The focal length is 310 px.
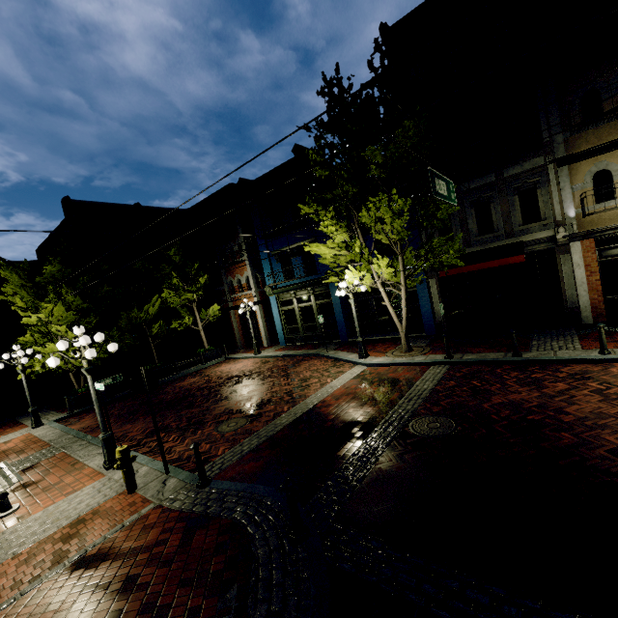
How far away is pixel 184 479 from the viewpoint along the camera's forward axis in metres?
6.52

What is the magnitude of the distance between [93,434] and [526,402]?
1381 cm

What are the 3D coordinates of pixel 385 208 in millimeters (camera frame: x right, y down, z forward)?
(2733, -3592, 11000)

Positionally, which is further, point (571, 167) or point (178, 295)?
point (178, 295)

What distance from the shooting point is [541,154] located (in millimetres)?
11781

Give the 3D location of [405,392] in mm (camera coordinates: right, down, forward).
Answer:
(2806, 2439, 9023)

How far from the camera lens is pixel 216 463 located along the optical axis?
23.7 ft

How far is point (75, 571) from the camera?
15.2 feet

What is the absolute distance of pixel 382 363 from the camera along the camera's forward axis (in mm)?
12000

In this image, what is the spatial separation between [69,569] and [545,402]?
9.34m

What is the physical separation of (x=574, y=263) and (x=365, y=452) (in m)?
11.2

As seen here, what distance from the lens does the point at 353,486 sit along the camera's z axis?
212 inches

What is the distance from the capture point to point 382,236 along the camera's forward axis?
12445 millimetres

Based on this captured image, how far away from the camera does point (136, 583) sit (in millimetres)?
4188

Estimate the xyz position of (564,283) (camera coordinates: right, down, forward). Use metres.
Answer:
(9.92, -0.99, 12.00)

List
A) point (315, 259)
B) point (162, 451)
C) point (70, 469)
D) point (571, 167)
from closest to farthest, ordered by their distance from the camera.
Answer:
point (162, 451), point (70, 469), point (571, 167), point (315, 259)

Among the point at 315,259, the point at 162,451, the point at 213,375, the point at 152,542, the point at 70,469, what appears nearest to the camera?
the point at 152,542

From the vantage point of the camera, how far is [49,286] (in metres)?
14.2

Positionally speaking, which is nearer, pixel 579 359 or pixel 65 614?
pixel 65 614

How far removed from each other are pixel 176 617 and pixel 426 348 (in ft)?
37.3

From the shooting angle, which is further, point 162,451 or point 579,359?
point 579,359

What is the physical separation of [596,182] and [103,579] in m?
17.3

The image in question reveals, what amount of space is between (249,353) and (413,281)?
12473 millimetres
